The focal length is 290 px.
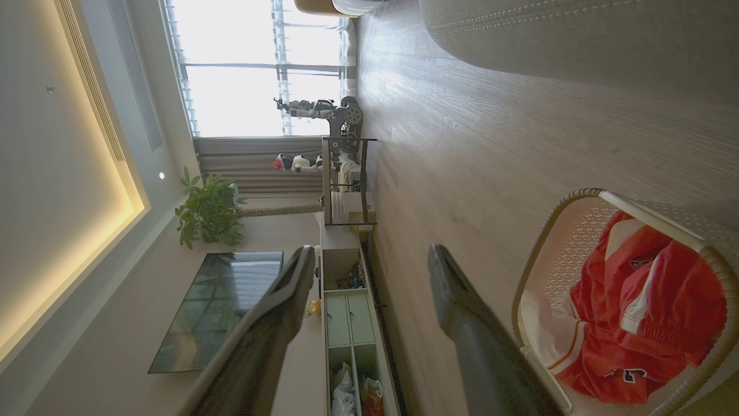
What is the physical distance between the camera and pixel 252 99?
3.67 m

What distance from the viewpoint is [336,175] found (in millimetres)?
3443

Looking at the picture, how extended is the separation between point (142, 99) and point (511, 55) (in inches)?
162.44

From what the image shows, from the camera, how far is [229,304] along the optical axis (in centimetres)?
236.2

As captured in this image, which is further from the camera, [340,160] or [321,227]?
[340,160]

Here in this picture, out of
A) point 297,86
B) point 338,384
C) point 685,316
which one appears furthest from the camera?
point 297,86

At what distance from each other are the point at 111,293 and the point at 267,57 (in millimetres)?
2955

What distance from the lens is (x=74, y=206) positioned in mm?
2379

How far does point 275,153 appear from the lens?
3.84 metres

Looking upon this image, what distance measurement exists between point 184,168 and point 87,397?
9.032 feet

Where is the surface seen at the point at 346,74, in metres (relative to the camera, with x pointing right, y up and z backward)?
(-0.266, 1.634, -3.531)

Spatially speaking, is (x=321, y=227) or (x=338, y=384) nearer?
(x=338, y=384)

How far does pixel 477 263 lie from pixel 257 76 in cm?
365.1

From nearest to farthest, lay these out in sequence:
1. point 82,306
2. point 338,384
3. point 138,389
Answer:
point 338,384, point 138,389, point 82,306

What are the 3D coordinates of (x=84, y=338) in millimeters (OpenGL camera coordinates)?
(-2197, -1013, -2134)

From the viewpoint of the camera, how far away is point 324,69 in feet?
11.85

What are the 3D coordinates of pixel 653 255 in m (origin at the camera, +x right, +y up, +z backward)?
(0.334, -0.056, -0.325)

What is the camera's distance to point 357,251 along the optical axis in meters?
2.40

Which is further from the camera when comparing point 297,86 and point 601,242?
point 297,86

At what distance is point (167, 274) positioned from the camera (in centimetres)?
282.3

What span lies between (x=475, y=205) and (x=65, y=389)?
9.504 feet

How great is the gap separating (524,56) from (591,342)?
397mm

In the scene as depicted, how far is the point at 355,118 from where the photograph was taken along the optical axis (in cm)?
320.3
